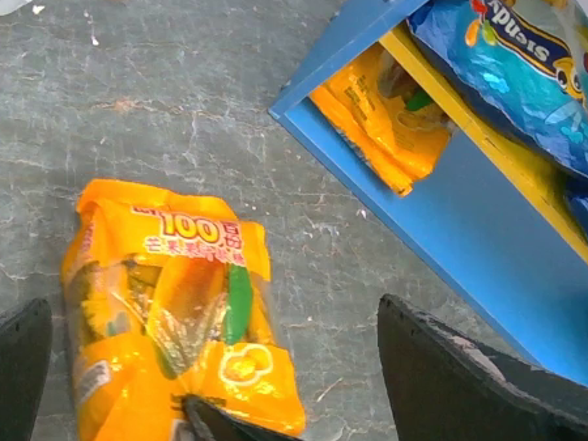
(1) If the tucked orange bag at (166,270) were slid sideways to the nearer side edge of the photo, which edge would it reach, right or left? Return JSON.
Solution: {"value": "left"}
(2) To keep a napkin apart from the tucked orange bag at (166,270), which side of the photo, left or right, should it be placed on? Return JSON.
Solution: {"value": "right"}
